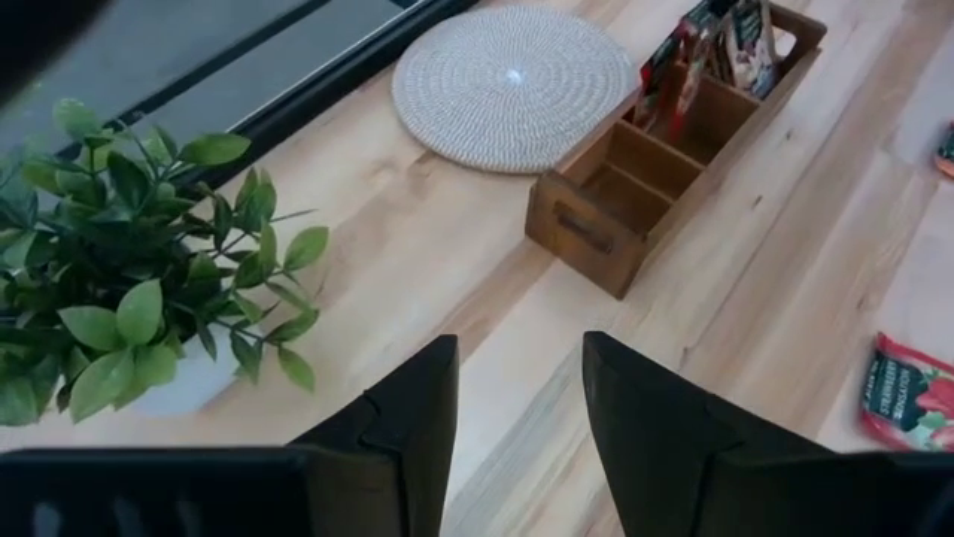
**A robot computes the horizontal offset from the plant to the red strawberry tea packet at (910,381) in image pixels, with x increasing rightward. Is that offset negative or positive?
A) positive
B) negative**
A

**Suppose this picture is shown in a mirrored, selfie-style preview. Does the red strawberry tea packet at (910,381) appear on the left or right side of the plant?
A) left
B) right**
A

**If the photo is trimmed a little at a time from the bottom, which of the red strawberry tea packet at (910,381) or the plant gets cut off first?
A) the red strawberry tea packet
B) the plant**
A

